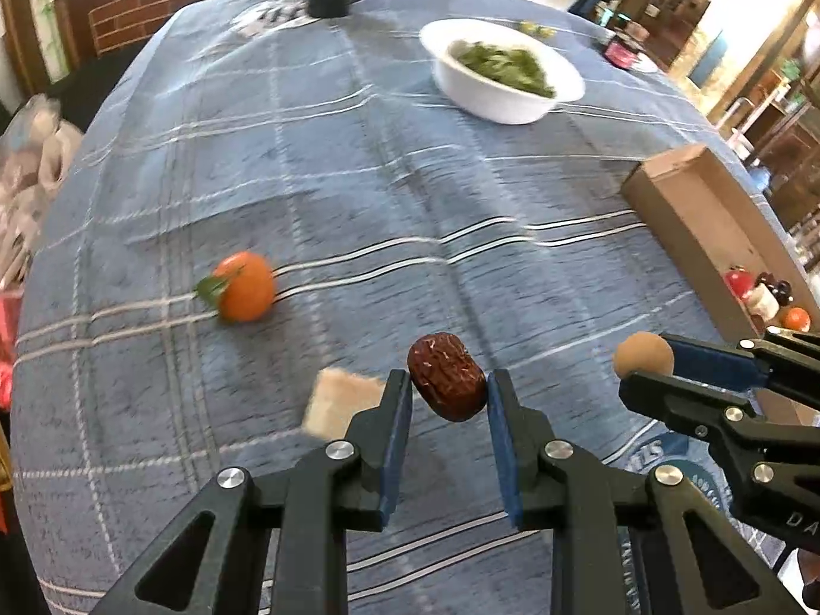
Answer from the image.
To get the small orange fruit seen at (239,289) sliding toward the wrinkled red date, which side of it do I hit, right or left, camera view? left
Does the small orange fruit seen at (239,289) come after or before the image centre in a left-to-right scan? before
